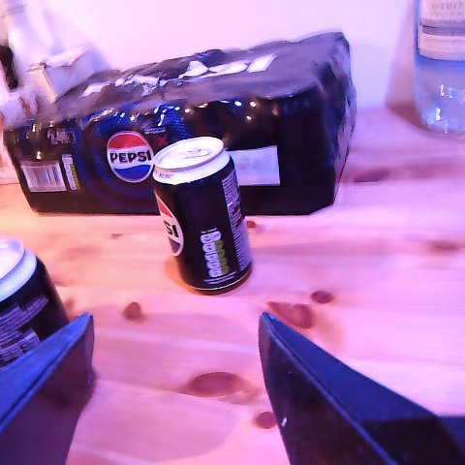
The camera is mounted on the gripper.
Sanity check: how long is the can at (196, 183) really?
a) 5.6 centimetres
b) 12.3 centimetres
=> b)
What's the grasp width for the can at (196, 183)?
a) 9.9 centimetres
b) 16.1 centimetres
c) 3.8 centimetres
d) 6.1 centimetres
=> d)
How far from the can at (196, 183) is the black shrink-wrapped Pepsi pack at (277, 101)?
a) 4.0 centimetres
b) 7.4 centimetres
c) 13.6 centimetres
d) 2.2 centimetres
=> c)
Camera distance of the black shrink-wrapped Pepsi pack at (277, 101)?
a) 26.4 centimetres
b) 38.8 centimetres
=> b)
